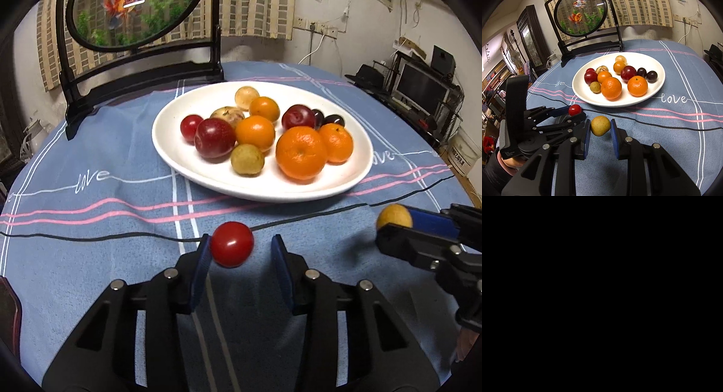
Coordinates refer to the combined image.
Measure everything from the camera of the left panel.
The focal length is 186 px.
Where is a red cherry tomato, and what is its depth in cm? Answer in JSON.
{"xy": [231, 244], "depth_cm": 10.8}
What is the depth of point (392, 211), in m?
0.078
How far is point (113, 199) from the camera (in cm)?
13.6
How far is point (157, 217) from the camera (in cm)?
13.9
